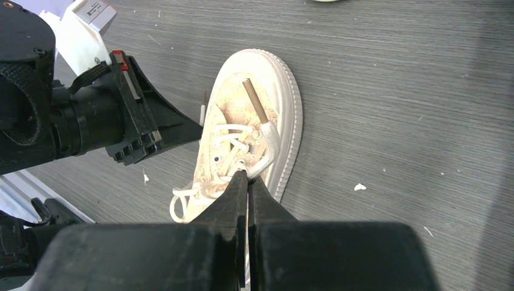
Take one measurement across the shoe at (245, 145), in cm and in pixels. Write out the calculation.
Physical span ≈ 9.9 cm
Edge pixels: (203, 129), (293, 164)
Apparent span = sqrt((293 - 203)^2 + (164 - 129)^2) = 97 px
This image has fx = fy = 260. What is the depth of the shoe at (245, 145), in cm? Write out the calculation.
Distance = focal length * physical span / apparent span = 260 * 9.9 / 97 = 26.5 cm
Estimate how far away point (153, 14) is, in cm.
39.5
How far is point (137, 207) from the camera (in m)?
0.370
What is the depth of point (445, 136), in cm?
22.3
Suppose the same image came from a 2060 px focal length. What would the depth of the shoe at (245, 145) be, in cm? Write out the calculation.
Distance = focal length * physical span / apparent span = 2060 * 9.9 / 97 = 210.2 cm
